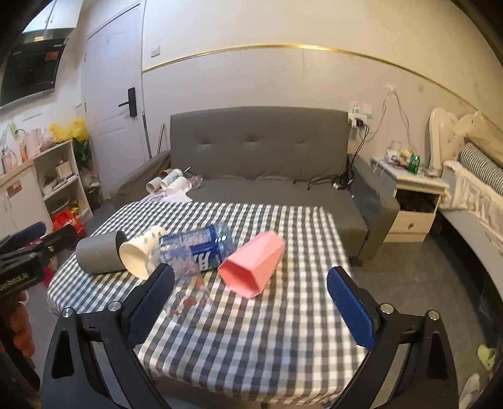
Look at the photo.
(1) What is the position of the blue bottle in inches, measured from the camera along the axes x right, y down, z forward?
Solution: (-2.3, 1.8, 10.5)
